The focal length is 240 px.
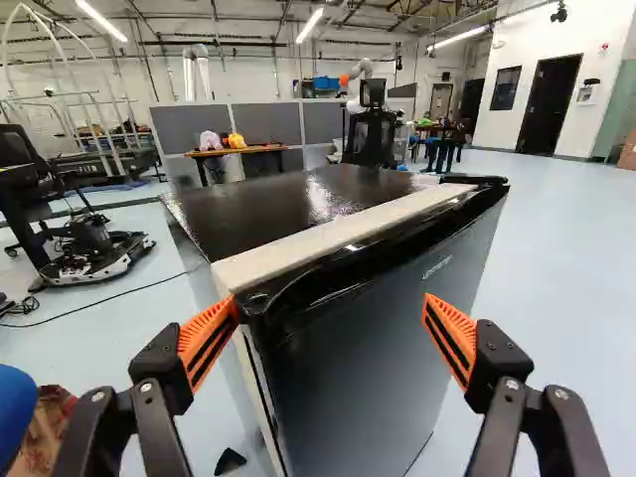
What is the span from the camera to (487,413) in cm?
9.2

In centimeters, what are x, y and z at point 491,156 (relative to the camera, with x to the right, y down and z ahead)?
(415.0, -232.6, 599.8)

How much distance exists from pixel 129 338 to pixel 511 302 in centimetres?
201.2

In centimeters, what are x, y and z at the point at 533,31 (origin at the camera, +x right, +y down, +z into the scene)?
(484.2, -512.6, 534.8)

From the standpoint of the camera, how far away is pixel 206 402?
0.876 meters

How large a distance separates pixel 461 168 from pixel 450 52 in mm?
5454

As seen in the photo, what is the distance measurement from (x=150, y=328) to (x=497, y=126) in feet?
28.759

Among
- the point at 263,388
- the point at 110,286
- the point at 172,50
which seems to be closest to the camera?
the point at 263,388

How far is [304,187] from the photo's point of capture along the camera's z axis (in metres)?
0.409

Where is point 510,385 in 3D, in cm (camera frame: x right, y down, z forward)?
(8.0, 6.1, 10.3)

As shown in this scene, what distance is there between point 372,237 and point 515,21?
906.7 centimetres

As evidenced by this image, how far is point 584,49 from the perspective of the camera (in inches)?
178.53

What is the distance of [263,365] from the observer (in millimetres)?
163

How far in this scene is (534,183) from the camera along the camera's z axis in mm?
3502

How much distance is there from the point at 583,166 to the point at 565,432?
271.61 inches

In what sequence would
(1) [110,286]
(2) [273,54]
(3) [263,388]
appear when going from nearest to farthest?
(3) [263,388], (1) [110,286], (2) [273,54]

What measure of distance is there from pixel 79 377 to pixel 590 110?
824.4cm

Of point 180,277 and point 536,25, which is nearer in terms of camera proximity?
point 180,277

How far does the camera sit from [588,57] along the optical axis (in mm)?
4518

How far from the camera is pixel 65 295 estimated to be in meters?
1.541

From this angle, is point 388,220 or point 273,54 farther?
point 273,54

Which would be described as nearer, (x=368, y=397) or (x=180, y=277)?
(x=368, y=397)

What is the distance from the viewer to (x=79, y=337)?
1.199 metres
